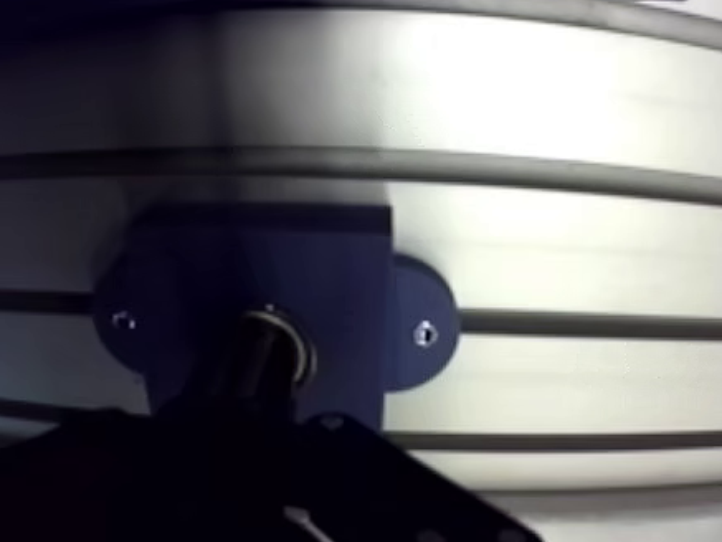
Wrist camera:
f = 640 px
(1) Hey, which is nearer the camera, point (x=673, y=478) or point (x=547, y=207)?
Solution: Should be point (x=547, y=207).
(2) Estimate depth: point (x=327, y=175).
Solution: Somewhere near 18.6 cm.
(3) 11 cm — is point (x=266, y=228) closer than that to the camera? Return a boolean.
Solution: False
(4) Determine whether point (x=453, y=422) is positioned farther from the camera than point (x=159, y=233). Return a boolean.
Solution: True
